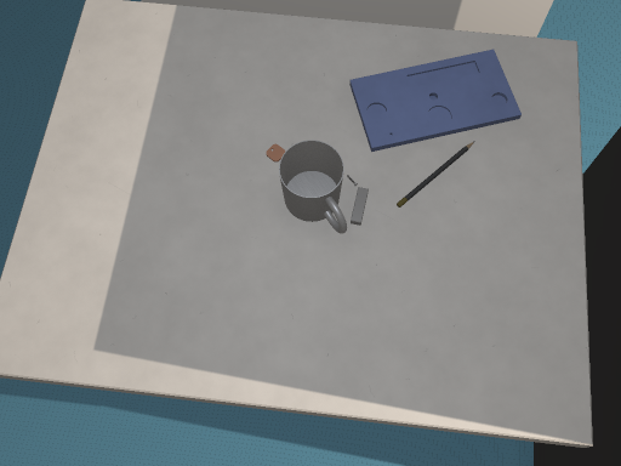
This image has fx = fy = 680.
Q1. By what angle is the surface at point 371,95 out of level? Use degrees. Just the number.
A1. 0

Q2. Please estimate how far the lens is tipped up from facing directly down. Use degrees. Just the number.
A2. 22

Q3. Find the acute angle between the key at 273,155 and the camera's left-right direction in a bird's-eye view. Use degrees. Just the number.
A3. 41

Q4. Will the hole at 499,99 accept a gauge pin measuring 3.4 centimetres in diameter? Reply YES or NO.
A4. NO.

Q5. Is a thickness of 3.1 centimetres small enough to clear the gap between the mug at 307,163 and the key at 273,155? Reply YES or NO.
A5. NO.

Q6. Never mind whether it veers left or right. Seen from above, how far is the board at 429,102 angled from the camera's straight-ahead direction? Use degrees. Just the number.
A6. 77

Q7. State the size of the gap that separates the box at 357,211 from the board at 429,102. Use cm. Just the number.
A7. 6.2

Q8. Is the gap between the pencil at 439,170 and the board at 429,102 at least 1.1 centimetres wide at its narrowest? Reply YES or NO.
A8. YES.

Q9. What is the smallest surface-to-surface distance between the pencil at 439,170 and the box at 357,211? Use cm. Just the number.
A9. 4.0

